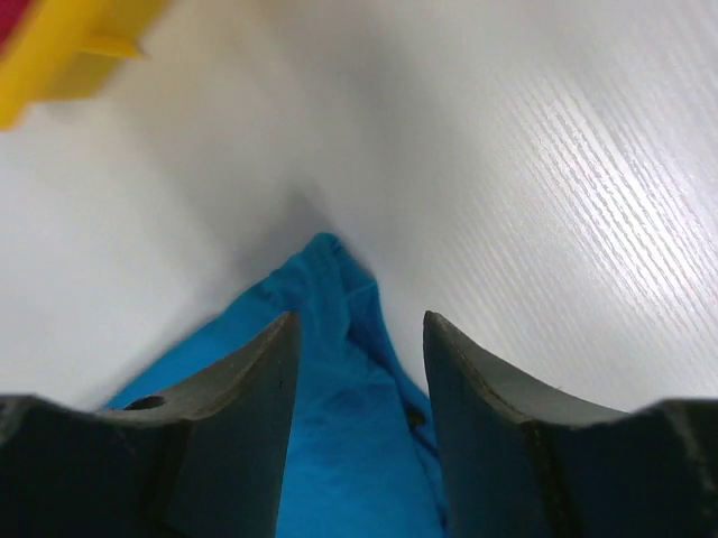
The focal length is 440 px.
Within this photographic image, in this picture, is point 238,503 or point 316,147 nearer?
point 238,503

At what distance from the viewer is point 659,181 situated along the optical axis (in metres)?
0.185

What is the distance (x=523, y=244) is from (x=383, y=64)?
10.7 centimetres

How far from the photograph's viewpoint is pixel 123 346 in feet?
1.000

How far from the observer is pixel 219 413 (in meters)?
0.069

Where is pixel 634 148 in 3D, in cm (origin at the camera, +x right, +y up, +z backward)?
(11.5, 5.1, -18.2)

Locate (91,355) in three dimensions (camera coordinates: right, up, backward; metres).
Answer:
(-0.196, -0.062, -0.316)

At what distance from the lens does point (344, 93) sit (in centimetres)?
21.4

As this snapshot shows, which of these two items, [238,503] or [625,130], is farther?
[625,130]

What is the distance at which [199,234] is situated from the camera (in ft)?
0.859

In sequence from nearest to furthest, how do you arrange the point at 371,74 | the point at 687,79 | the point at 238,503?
the point at 238,503 < the point at 687,79 < the point at 371,74

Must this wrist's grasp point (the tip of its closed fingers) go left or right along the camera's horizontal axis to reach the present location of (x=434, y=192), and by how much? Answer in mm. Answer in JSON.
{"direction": "right", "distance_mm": 36}

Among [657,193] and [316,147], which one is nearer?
[657,193]

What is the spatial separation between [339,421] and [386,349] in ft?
0.171

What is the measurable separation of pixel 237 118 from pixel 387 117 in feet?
0.273

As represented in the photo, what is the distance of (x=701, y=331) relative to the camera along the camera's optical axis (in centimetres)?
19.9

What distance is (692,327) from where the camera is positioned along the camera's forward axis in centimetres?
19.9

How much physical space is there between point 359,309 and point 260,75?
0.430ft

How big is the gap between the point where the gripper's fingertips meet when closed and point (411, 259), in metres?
0.082

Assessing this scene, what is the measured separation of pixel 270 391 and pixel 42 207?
0.274 m

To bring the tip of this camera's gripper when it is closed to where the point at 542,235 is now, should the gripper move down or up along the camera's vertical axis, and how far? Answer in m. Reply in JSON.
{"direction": "up", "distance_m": 0.033}

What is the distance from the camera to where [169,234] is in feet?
0.878

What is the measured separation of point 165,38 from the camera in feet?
0.745

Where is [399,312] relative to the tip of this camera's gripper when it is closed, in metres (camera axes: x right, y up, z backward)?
(0.021, -0.005, -0.085)

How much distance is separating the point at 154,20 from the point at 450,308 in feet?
0.696

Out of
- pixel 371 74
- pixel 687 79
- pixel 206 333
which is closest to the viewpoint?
pixel 687 79

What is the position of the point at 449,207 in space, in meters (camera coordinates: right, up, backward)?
(0.042, 0.030, -0.211)
